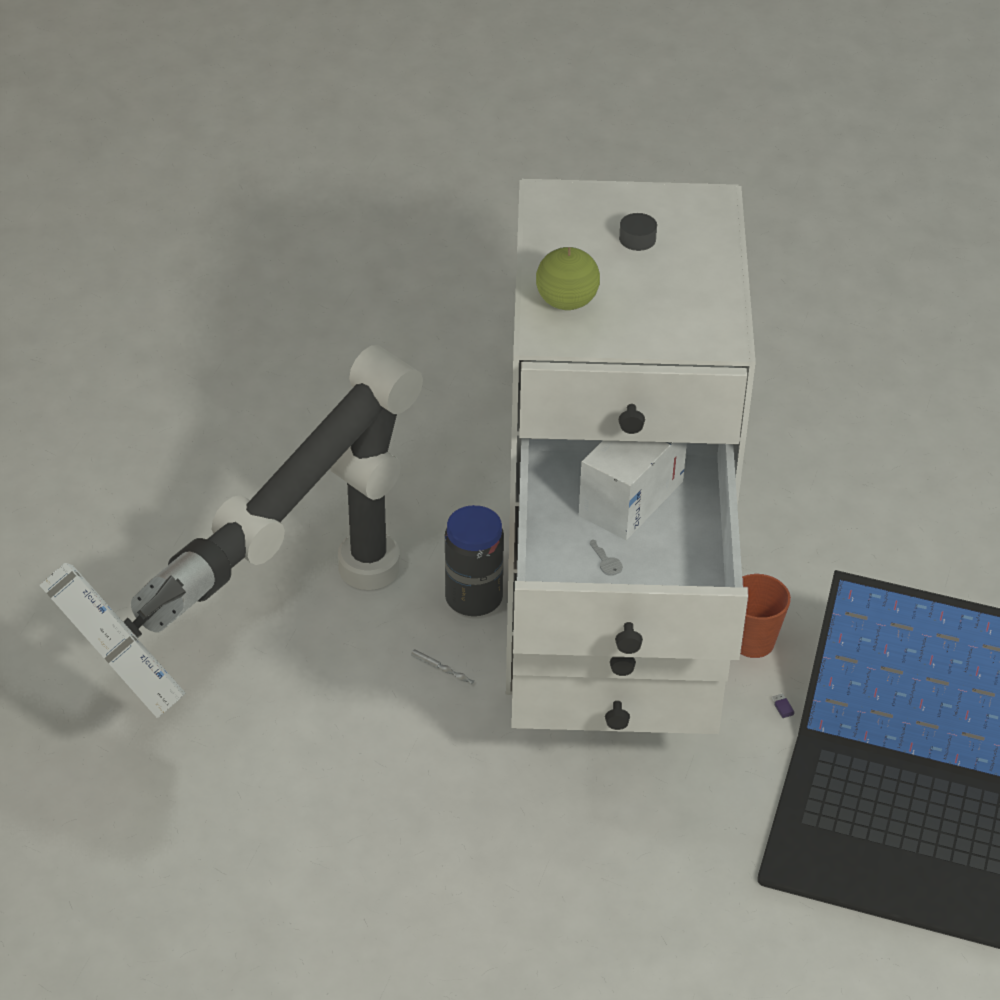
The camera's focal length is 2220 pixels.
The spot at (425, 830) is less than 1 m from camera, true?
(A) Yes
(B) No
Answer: (B)
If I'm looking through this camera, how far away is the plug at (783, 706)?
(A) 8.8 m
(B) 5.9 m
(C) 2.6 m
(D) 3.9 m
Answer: (C)
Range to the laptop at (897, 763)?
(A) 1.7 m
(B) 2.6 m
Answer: (B)
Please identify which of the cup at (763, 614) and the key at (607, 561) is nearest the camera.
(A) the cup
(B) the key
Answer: (B)
